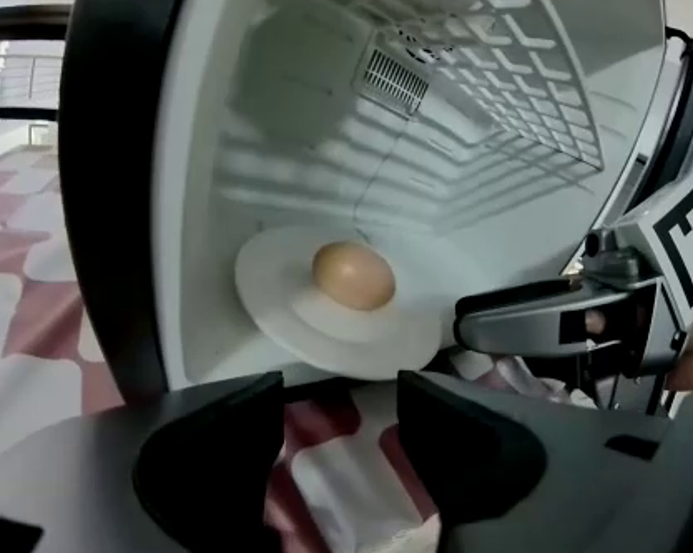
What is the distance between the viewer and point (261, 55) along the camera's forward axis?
0.543ft

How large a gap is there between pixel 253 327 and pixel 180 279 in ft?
0.221

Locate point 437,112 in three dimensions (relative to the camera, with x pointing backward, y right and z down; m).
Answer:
(-0.276, 0.120, -0.212)

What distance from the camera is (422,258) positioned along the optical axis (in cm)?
30.5

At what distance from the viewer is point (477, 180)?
33.4cm

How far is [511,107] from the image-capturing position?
0.200m

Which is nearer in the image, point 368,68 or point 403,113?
point 368,68

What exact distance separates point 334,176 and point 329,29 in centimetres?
15.7

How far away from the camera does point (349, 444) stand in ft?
0.489

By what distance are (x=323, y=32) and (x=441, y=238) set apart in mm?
326

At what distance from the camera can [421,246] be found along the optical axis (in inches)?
13.27

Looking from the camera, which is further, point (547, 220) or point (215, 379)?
point (547, 220)

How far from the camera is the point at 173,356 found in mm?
77

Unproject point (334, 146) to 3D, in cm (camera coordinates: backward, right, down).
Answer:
(-25.5, -1.3, -14.3)

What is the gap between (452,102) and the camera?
27.2cm

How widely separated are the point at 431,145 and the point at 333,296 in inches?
10.75

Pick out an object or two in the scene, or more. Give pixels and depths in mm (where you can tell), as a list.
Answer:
- white plate (299, 326)
- brown egg (354, 276): 151 mm
- wire shelf (479, 50)

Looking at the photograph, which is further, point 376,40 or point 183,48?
point 376,40
